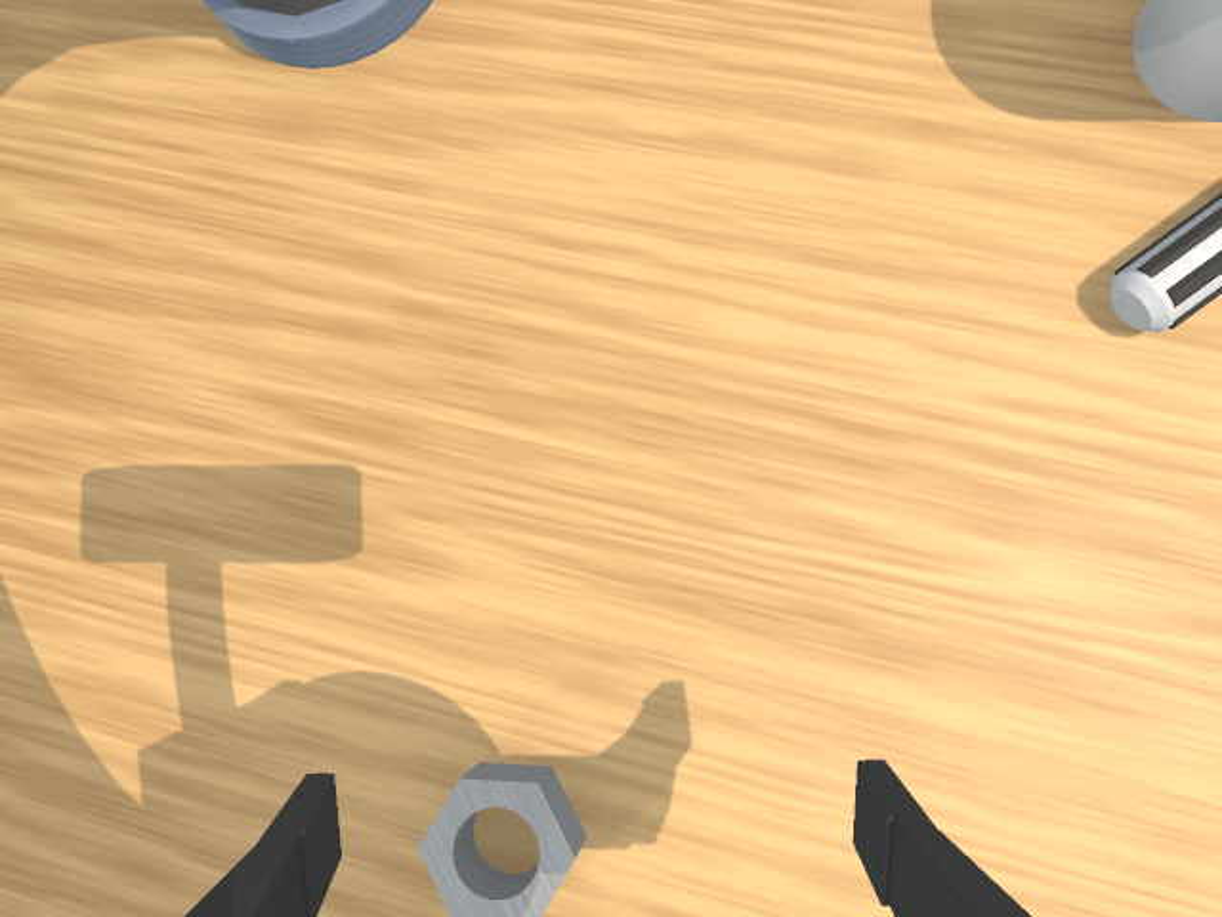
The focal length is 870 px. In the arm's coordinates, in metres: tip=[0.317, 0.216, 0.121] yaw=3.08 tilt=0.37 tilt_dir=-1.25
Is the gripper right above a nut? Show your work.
Nut: at (468, 866)
Spot straight below the gripper: (641, 722)
Error right in the picture ≈ -0.050 m
Error up in the picture ≈ -0.038 m
Picture right, in the arm's axes = (cos(yaw), sin(yaw)) = (cos(3.08), sin(3.08)) = (-0.998, 0.062)
Picture up, in the arm's axes = (-sin(yaw), cos(yaw)) = (-0.062, -0.998)
Move = error right · picture right + error up · picture up = -0.050 · (-0.998, 0.062) + (-0.038) · (-0.062, -0.998) = (0.052, 0.035) m
Target = tip + move = (0.317, 0.216) + (0.052, 0.035) = (0.369, 0.251) m
Distance to move = √(0.052² + 0.035²) = 0.063 m
Lined up (within 0.02 m)? 0.063 ≥ 0.02, so no
